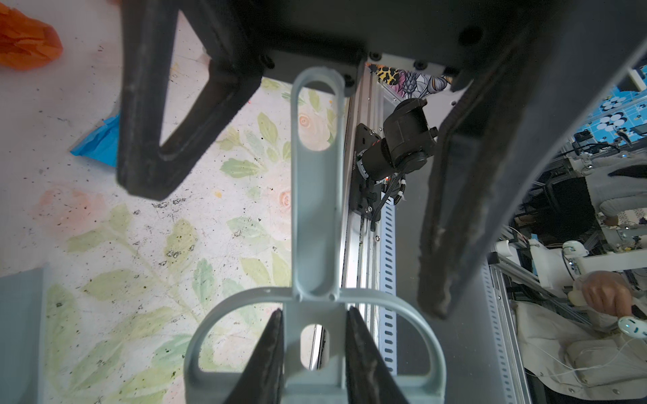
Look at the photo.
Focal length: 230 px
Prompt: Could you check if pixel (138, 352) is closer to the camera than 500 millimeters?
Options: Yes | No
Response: Yes

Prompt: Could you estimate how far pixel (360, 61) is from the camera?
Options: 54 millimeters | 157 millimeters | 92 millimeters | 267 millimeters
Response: 92 millimeters

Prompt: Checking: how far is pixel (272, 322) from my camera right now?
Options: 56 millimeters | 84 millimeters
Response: 84 millimeters

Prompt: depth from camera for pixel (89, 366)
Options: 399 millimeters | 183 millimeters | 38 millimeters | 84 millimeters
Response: 183 millimeters

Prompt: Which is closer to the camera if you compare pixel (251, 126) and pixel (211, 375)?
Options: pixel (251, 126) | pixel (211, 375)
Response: pixel (211, 375)

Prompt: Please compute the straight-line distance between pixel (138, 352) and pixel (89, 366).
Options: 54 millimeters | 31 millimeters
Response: 31 millimeters

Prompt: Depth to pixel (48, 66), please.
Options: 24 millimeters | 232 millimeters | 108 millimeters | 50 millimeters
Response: 232 millimeters

